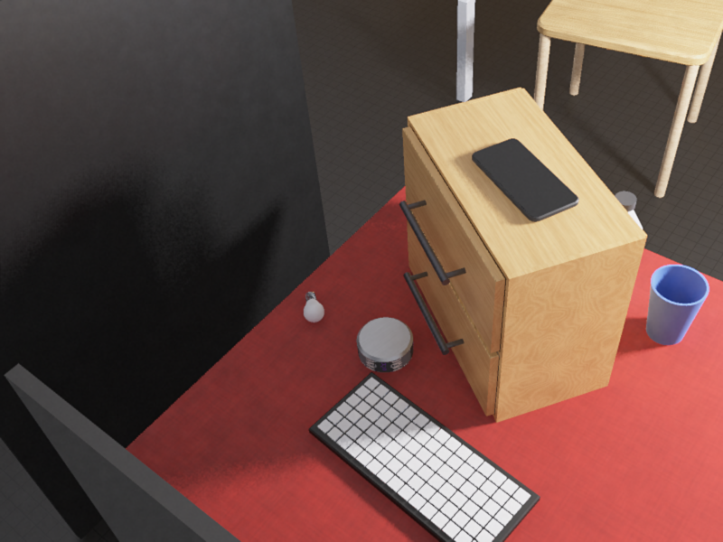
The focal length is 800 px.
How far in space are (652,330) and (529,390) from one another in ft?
0.775

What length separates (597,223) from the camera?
0.952 meters

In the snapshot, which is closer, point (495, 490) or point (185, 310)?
point (495, 490)

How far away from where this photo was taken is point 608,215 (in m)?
0.960

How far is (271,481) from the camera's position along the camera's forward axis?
3.565 feet

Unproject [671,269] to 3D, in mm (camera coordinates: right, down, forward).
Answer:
(452, -2, 1160)

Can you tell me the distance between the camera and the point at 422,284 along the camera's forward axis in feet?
4.168

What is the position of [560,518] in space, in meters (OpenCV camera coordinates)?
(0.255, 0.316, 1.021)

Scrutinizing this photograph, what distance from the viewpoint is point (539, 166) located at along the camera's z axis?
1.018 m

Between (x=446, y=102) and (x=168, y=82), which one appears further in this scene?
(x=446, y=102)

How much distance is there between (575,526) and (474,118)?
0.556 metres

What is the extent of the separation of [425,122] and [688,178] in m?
1.483

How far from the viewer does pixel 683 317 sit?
1129mm

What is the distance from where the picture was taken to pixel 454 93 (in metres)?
2.690

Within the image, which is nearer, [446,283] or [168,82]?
[446,283]

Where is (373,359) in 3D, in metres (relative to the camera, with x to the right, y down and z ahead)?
(0.018, 0.131, 1.174)

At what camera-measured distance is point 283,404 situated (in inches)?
46.10

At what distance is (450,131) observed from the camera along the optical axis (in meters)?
1.094

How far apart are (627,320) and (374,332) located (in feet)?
1.283

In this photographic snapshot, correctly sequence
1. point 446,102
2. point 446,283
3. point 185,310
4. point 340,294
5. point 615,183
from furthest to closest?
point 446,102 → point 615,183 → point 185,310 → point 340,294 → point 446,283

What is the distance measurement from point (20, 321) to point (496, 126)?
831 millimetres

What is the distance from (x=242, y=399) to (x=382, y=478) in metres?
0.253

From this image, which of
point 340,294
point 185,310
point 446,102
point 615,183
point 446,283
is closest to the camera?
point 446,283
